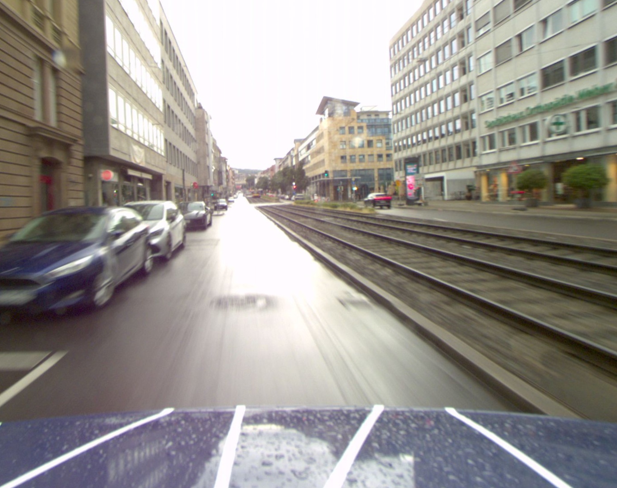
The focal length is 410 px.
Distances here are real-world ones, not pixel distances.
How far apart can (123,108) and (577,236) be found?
1937 centimetres

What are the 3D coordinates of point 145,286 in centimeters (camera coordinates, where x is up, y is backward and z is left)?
(-83, -774, 326)

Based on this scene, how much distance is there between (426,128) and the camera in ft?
204

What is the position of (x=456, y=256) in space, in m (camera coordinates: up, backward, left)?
(-0.24, -10.98, -3.52)

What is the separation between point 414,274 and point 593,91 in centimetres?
2306

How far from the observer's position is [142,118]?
2247 cm

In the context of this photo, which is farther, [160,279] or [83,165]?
[83,165]

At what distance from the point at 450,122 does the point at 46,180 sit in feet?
173

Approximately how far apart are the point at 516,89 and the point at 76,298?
33889mm

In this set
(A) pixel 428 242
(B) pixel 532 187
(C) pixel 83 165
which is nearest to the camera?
(A) pixel 428 242

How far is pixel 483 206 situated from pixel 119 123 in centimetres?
2873

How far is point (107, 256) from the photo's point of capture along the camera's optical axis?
590 centimetres

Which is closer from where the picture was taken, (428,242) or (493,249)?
(493,249)

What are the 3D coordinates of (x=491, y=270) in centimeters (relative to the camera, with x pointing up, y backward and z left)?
(-47, -913, -357)

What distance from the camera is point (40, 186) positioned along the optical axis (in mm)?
11545

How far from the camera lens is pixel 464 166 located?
53.1m

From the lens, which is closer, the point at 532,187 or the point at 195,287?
the point at 195,287

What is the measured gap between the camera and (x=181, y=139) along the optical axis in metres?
39.2

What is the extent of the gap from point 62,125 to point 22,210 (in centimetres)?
383

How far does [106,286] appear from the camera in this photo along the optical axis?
5.72m

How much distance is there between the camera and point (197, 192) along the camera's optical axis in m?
52.4

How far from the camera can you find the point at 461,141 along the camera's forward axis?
174 feet

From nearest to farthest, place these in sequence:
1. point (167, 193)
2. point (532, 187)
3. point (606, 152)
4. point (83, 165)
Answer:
point (83, 165) < point (606, 152) < point (532, 187) < point (167, 193)
